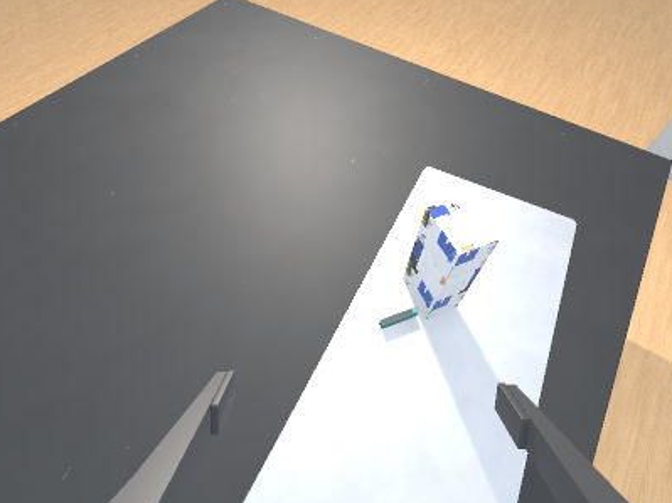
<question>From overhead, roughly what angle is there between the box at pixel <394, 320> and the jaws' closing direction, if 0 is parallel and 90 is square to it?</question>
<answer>Approx. 23 degrees.</answer>
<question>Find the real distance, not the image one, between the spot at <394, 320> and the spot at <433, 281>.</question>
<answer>Approx. 8.0 cm.</answer>
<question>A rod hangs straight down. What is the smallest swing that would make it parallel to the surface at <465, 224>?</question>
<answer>Approx. 90 degrees.</answer>
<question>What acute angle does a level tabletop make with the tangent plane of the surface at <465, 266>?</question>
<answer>Approx. 90 degrees.</answer>
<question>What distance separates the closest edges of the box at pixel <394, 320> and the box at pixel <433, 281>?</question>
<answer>Approx. 1.0 cm.</answer>
